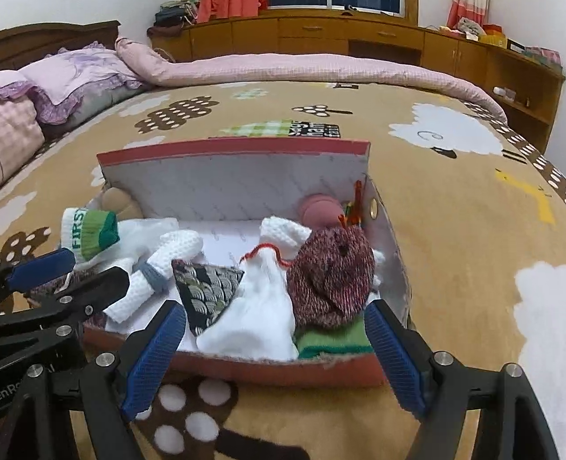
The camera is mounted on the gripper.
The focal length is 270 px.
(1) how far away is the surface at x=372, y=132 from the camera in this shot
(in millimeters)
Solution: approximately 451 mm
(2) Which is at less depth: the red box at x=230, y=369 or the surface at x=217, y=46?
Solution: the red box at x=230, y=369
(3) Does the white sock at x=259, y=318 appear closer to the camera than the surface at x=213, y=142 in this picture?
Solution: yes
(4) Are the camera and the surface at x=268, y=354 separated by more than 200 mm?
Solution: no
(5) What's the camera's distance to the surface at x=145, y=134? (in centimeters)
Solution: approximately 53.3 cm
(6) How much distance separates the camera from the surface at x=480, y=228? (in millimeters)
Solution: approximately 248 mm
